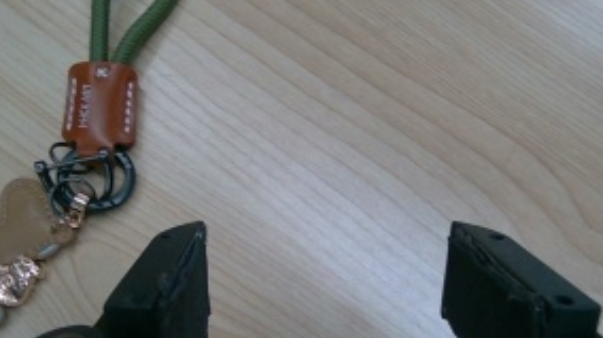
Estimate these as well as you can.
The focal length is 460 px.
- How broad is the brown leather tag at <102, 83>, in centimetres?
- about 2.5 centimetres
